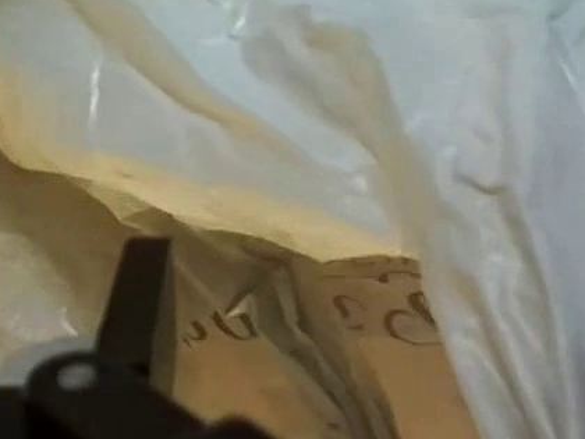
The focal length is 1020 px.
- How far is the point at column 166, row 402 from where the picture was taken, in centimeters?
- 11.2 cm
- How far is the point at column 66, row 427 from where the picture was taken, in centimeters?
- 10.8 cm
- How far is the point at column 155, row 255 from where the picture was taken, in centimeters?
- 15.2 cm
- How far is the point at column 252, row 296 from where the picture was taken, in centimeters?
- 39.7 cm
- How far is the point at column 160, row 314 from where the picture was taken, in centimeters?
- 13.4 cm
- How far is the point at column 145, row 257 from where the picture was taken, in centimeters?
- 14.8 cm
